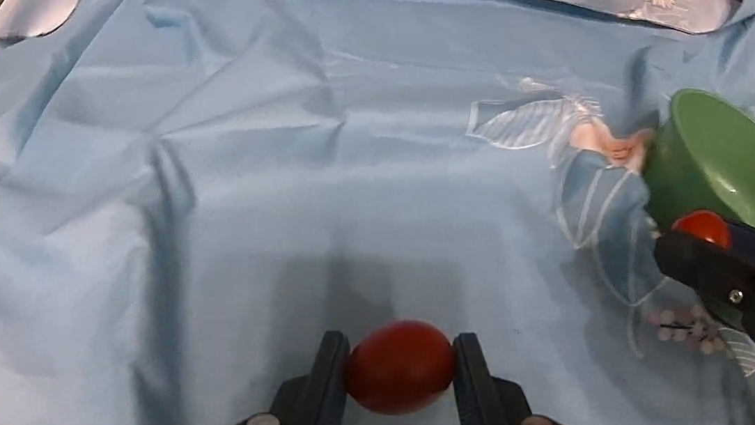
In terms of the image's left and right, which way does the small red tomato located at (402, 366) go to reach the light blue floral cloth located at (266, 127)? Answer in JSON.
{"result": "left"}

Judging by the image, which way, down or up, should the light blue floral cloth located at (266, 127) go to reach the small red tomato located at (402, 366)? Answer in JSON.
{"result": "down"}

Is the small red tomato located at (402, 366) broader than 1.9 inches? Answer in JSON.
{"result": false}

If someone dragged the small red tomato located at (402, 366) to the light blue floral cloth located at (266, 127), would that drag bring the object closer to the camera or farther from it? Answer in JSON.
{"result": "farther"}

